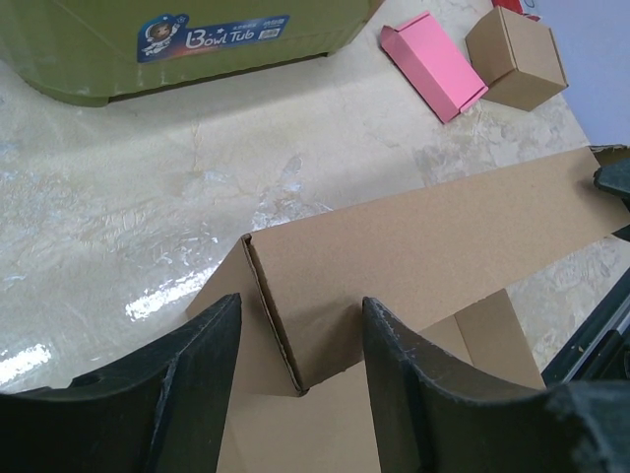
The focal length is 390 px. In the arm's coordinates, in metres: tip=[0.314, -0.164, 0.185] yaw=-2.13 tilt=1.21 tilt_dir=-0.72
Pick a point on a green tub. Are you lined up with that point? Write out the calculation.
Green tub: pixel (86, 53)
Where the gripper would land, going straight down: (300, 303)
Gap right in the picture ≈ -0.111 m
Gap up in the picture ≈ 0.161 m
Picture right, in the arm's axes = (cos(yaw), sin(yaw)) = (cos(-2.13), sin(-2.13)) = (-0.531, -0.848)
Picture up, in the arm's axes = (-sin(yaw), cos(yaw)) = (0.848, -0.531)
Move = gap right × picture right + gap up × picture up = -0.111 × (-0.531, -0.848) + 0.161 × (0.848, -0.531) = (0.195, 0.009) m
New position = tip + move = (0.314, -0.164) + (0.195, 0.009) = (0.509, -0.155) m
Length of the move = √(0.195² + 0.009²) = 0.195 m
Lined up (within 0.02 m)? 0.195 ≥ 0.02, so no
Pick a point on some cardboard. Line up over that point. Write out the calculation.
Cardboard: pixel (429, 250)
Where the gripper would land, going straight down: (300, 303)
Gap right in the picture ≈ 0.059 m
Gap up in the picture ≈ 0.026 m
Picture right, in the arm's axes = (cos(yaw), sin(yaw)) = (cos(-2.13), sin(-2.13)) = (-0.531, -0.848)
Picture up, in the arm's axes = (-sin(yaw), cos(yaw)) = (0.848, -0.531)
Move = gap right × picture right + gap up × picture up = 0.059 × (-0.531, -0.848) + 0.026 × (0.848, -0.531) = (-0.009, -0.064) m
New position = tip + move = (0.314, -0.164) + (-0.009, -0.064) = (0.305, -0.228) m
Length of the move = √((-0.009)² + (-0.064)²) = 0.065 m
Lined up to begin with (within 0.02 m)? 0.065 ≥ 0.02, so no
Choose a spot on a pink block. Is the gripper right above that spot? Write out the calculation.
Pink block: pixel (418, 44)
Where the gripper would land, going straight down: (300, 303)
Gap right in the picture ≈ 0.202 m
Gap up in the picture ≈ 0.352 m
Picture right, in the arm's axes = (cos(yaw), sin(yaw)) = (cos(-2.13), sin(-2.13)) = (-0.531, -0.848)
Picture up, in the arm's axes = (-sin(yaw), cos(yaw)) = (0.848, -0.531)
Move = gap right × picture right + gap up × picture up = 0.202 × (-0.531, -0.848) + 0.352 × (0.848, -0.531) = (0.191, -0.358) m
New position = tip + move = (0.314, -0.164) + (0.191, -0.358) = (0.505, -0.522) m
Length of the move = √(0.191² + (-0.358)²) = 0.406 m
Lined up (within 0.02 m)? 0.406 ≥ 0.02, so no
